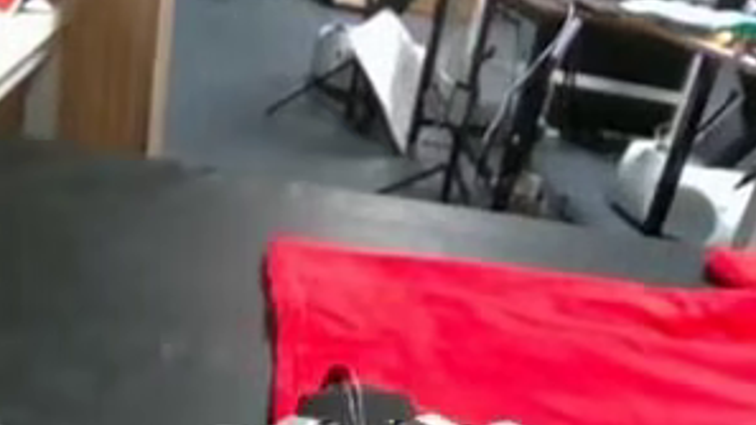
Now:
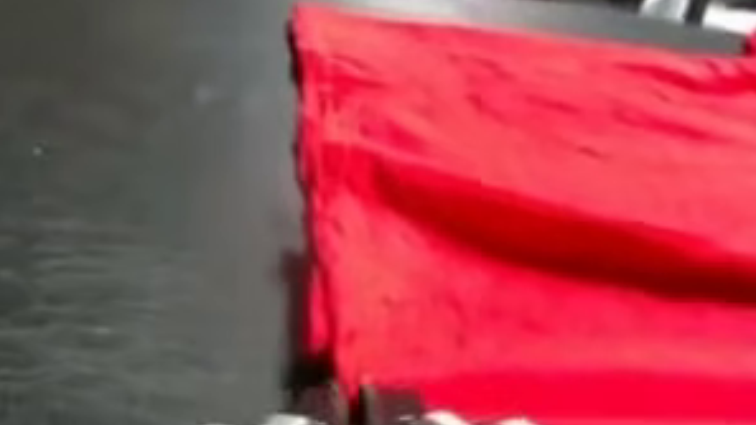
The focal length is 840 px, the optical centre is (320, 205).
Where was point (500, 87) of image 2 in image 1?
[471, 338]
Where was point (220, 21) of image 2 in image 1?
[194, 253]
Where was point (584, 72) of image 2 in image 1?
[550, 311]
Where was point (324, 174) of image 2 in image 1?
out of view
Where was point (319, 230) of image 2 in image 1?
out of view
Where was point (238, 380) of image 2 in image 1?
out of view
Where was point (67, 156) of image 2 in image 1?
out of view
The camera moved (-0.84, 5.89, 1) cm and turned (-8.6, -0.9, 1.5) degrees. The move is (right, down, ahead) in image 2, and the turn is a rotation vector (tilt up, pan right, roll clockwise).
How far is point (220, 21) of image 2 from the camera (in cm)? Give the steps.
In image 1: (194, 253)
Lens distortion: small
Corrected for the turn = (194, 253) rotated by (8.6, 0.9, -1.5) degrees = (207, 130)
Disparity in y = 130 − 21 = 109 px
Pixels from centre = 130 − 205 = -75 px
Depth = (focal length × move down − pixels from centre × move ahead) ÷ disparity = (840 × 5.89 − (-75) × 1) ÷ 109 = (4947.6 − (-75)) ÷ 109 = 5022.6 ÷ 109 = 46.1 cm
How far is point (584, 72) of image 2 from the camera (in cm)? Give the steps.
In image 1: (550, 311)
Lens distortion: small
Corrected for the turn = (550, 311) rotated by (8.6, 0.9, -1.5) degrees = (564, 178)
Disparity in y = 178 − 72 = 106 px
Pixels from centre = 178 − 205 = -27 px
Depth = (focal length × move down − pixels from centre × move ahead) ÷ disparity = (840 × 5.89 − (-27) × 1) ÷ 106 = (4947.6 − (-27)) ÷ 106 = 4974.6 ÷ 106 = 46.9 cm
